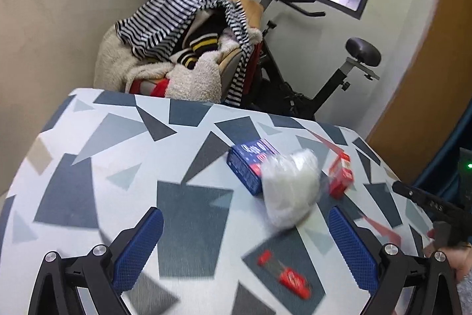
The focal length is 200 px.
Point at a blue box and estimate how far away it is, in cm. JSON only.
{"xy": [246, 165], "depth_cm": 31.9}
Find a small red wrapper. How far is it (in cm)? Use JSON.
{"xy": [284, 275], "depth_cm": 21.7}
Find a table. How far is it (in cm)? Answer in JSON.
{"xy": [81, 141], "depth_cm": 27.7}
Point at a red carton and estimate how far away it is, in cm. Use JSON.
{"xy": [341, 174], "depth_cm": 36.1}
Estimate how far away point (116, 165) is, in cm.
27.5
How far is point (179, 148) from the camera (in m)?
0.353
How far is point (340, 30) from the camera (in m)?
1.010
